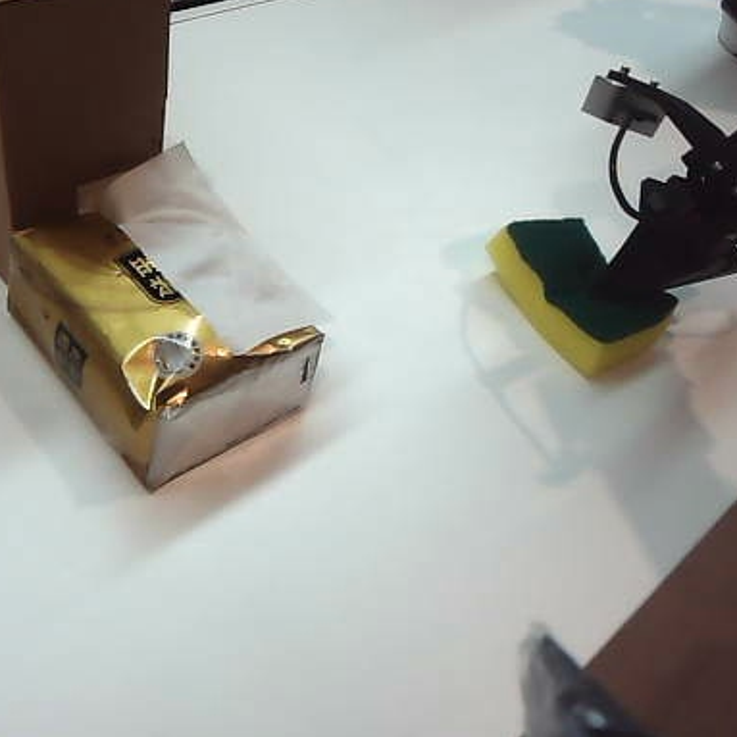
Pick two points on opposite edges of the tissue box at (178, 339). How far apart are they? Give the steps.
Real span ≈ 13.8 cm
Opposite edges: (83, 216), (251, 434)
Span in pixels = √((251 - 83)² + (434 - 216)²) = 275 px
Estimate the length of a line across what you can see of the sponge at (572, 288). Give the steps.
Real span ≈ 11.0 cm
Opposite edges: (503, 231), (645, 349)
Span in pixels = √((645 - 503)² + (349 - 231)²) = 185 px
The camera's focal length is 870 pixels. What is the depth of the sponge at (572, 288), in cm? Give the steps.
Distance = focal length × real span / span in pixels = 870 × 11.0 / 185 = 51.7 cm
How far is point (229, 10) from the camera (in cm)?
76.6
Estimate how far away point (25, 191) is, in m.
0.429
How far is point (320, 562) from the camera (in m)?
0.395
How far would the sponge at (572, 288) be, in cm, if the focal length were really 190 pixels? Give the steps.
Distance = focal length × real span / span in pixels = 190 × 11.0 / 185 = 11.3 cm
